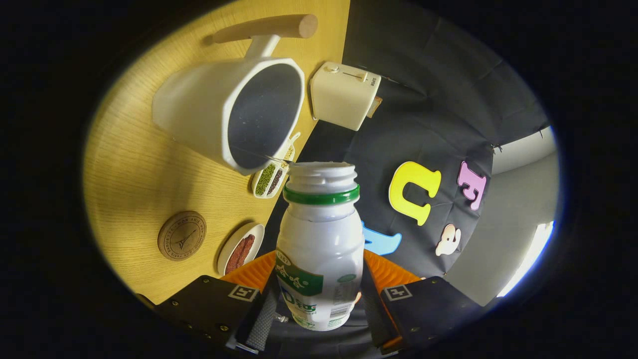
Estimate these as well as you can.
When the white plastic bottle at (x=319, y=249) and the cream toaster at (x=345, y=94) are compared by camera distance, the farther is the cream toaster.
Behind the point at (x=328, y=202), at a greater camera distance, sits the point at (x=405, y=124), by 0.722 meters.
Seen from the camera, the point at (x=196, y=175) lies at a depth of 0.171 meters.
